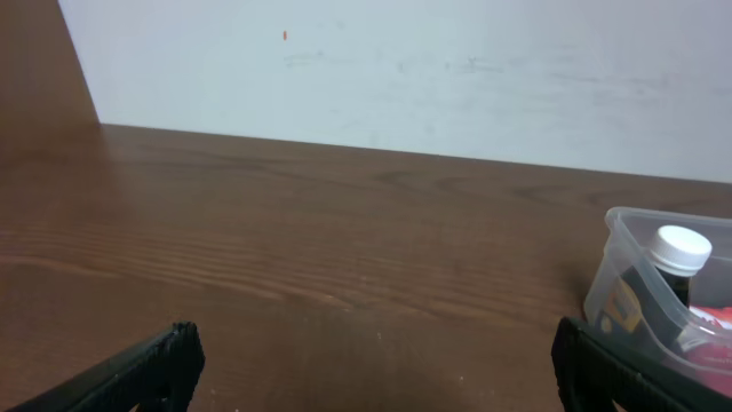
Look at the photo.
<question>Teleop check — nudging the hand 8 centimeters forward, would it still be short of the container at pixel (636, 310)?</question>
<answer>yes</answer>
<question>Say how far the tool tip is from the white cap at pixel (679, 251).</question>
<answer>24.1 centimeters</answer>
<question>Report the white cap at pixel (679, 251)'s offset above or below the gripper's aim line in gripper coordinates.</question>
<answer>down 5.6 centimeters</answer>
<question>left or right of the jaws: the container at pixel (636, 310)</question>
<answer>right</answer>
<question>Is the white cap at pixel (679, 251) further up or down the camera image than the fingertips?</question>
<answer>up</answer>
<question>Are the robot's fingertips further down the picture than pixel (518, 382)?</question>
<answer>no</answer>
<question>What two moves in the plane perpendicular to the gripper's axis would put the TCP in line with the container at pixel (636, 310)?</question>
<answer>right 18.6 centimeters, then down 10.5 centimeters</answer>
